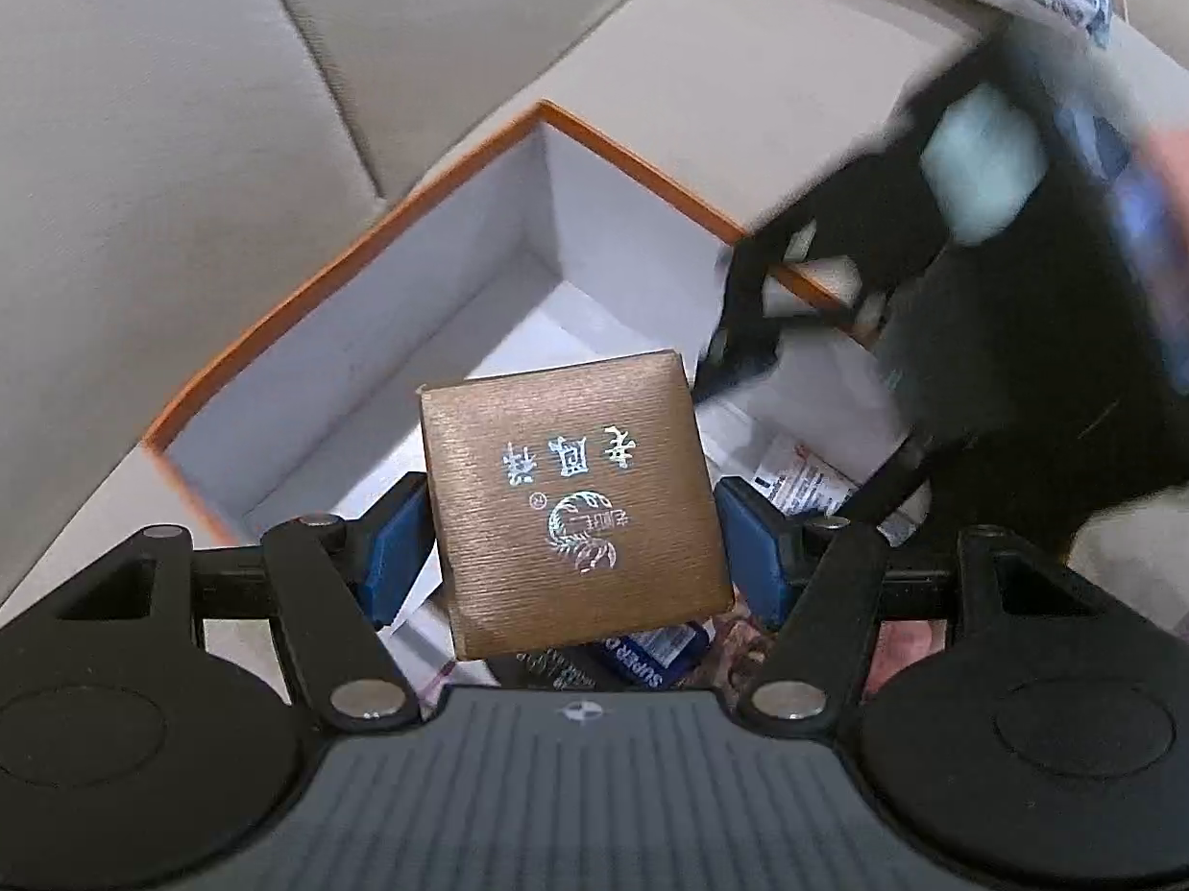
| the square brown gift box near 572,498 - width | 2.1 in. |
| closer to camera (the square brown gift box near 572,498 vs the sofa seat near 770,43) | The square brown gift box. |
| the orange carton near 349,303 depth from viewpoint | 10.4 in. |
